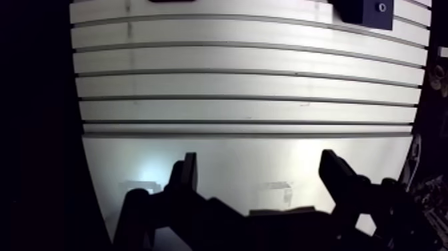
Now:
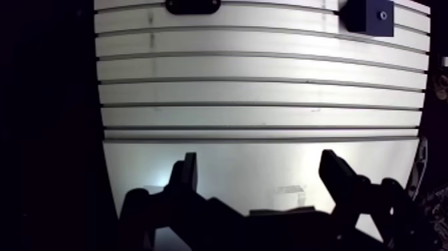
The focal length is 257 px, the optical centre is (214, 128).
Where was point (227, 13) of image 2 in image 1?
[211, 0]
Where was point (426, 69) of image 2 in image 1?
[424, 64]
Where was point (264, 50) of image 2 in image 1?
[251, 40]
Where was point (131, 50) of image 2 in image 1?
[108, 41]
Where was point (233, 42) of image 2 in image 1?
[217, 32]
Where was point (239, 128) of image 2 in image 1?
[223, 123]
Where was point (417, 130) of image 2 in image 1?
[410, 127]
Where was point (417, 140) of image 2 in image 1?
[410, 137]
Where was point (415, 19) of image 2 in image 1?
[415, 11]
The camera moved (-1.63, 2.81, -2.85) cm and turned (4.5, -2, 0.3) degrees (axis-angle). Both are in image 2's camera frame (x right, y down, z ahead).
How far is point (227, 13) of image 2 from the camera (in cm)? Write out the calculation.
Match in image 1: (211, 0)
Lens distortion: too large to triangulate
Depth ≈ 45.3 cm
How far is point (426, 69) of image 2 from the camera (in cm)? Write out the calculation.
Match in image 1: (424, 64)
Lens distortion: too large to triangulate
Depth ≈ 47.8 cm
